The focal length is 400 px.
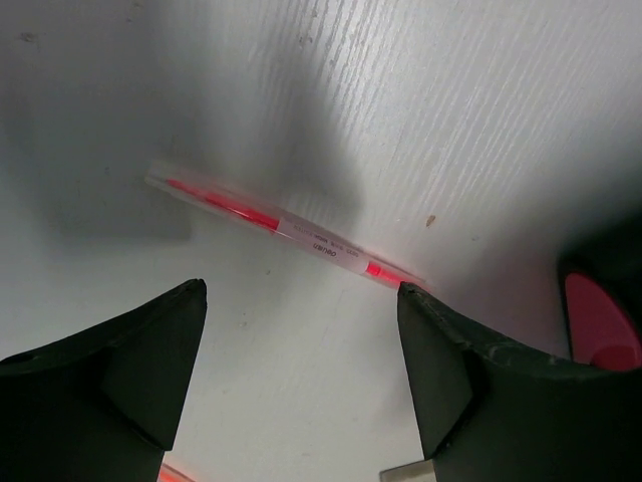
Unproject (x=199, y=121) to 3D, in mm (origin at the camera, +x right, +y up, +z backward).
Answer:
(-41, 44, -140)

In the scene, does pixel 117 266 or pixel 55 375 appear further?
pixel 117 266

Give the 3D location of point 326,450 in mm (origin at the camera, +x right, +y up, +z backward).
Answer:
(10, -150, -285)

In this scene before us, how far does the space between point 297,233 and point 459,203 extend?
77mm

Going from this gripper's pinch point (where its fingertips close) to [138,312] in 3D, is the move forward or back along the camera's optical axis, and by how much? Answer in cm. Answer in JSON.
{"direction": "back", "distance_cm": 4.3}

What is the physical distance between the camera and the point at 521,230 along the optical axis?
19.9cm

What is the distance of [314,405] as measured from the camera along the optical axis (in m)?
0.25

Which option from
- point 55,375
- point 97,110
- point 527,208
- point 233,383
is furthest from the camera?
point 233,383

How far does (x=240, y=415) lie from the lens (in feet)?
0.79

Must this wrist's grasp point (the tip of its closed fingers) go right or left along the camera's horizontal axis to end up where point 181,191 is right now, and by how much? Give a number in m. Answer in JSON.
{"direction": "left", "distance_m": 0.046}

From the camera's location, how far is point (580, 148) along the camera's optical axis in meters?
0.18

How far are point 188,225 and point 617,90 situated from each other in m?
0.19

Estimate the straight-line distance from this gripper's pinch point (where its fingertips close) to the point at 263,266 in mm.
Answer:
37

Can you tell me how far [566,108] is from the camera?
0.543 ft

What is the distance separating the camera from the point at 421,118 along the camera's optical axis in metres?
0.16

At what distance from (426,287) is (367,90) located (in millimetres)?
110

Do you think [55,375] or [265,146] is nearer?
[55,375]

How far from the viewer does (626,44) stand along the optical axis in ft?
0.51

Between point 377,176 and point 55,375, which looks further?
point 377,176

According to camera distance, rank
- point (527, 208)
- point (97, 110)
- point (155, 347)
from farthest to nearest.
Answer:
point (527, 208) > point (97, 110) > point (155, 347)

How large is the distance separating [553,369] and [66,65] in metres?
0.15

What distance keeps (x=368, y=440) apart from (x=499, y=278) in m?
0.16

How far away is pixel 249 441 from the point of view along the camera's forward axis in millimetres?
259

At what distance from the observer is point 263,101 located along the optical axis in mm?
141

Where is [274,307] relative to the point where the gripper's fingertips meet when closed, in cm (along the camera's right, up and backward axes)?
(-1.4, -1.5, -4.8)

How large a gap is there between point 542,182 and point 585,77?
0.05 meters

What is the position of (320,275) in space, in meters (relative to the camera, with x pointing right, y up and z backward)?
(0.003, -0.015, -0.191)
